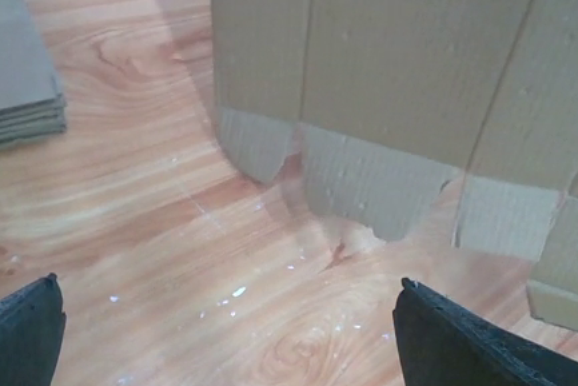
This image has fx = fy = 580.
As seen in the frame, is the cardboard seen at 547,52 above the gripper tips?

yes

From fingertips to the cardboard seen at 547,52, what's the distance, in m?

0.179 metres

